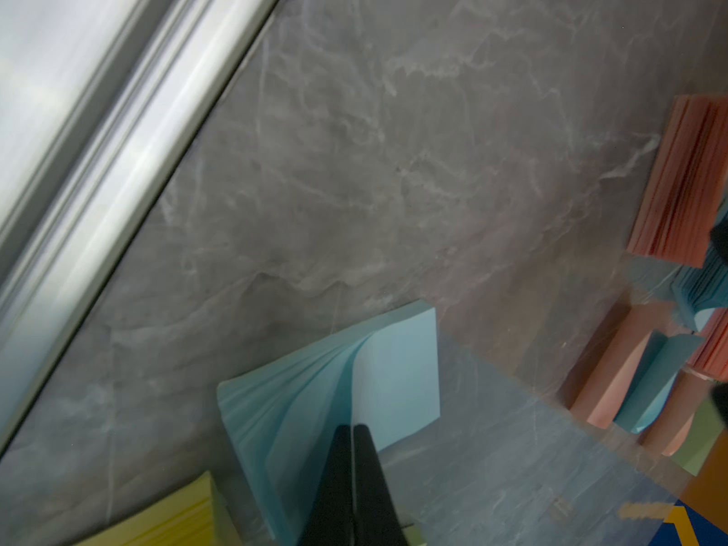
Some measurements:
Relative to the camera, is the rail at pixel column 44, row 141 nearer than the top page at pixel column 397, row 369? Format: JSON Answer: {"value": true}
